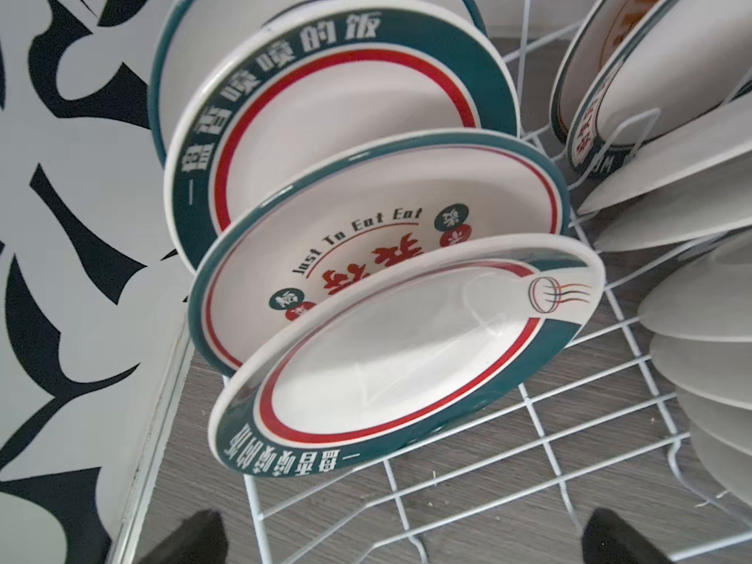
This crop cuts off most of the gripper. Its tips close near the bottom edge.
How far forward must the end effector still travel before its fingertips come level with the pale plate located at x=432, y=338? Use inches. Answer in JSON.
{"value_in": 5.0}
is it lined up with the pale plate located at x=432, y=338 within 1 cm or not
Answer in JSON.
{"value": false}
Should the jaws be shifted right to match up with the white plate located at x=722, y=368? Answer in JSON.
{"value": true}
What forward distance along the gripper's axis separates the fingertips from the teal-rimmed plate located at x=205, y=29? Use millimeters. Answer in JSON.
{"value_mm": 137}
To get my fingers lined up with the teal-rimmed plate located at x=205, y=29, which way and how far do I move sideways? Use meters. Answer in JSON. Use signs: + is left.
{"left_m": 0.083}
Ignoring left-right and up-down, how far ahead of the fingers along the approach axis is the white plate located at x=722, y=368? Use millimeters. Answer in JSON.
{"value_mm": 80}
